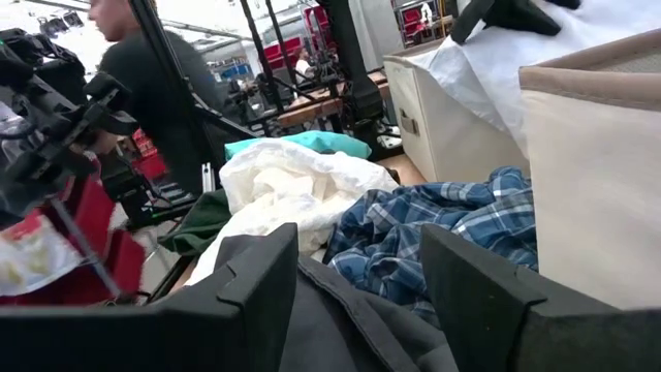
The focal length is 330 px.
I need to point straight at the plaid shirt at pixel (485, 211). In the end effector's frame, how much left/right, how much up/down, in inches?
4.5 to the right, then 2.2 down
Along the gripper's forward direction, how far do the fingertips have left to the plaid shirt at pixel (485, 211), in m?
0.144
